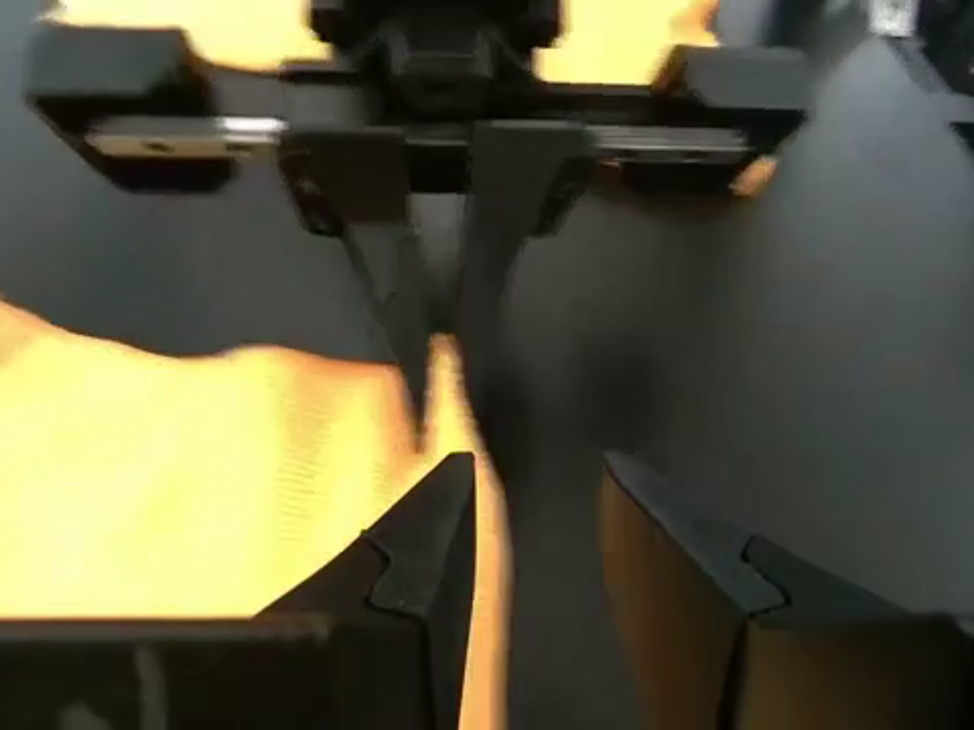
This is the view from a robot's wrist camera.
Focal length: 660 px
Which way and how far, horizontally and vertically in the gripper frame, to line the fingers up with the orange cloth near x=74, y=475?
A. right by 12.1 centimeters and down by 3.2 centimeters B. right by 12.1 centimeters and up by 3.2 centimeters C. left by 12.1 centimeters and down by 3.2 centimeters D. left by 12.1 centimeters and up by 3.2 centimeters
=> C
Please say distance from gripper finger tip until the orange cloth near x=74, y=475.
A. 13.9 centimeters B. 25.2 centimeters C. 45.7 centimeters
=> A
